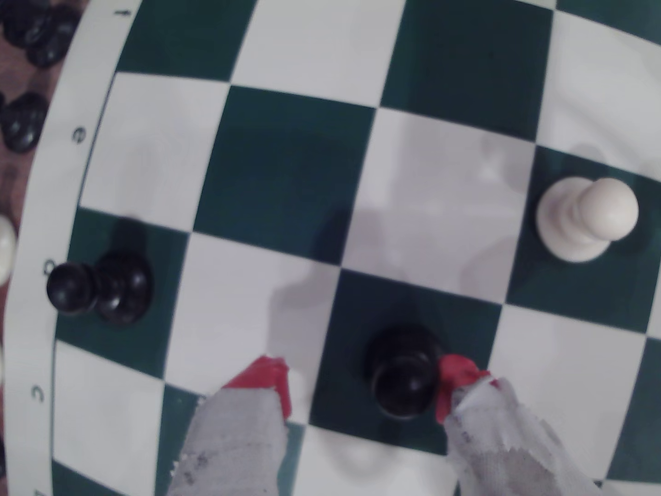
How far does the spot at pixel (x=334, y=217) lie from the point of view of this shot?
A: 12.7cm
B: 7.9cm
A: 12.7cm
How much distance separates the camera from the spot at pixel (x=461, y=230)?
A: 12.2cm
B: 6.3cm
A: 12.2cm
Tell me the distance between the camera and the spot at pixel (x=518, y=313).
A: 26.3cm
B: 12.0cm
B: 12.0cm
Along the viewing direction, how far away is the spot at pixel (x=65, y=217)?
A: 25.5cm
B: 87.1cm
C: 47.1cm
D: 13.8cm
D: 13.8cm
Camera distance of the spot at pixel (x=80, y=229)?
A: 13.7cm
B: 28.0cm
A: 13.7cm
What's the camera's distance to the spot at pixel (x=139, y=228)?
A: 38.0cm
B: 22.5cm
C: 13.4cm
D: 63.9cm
C: 13.4cm
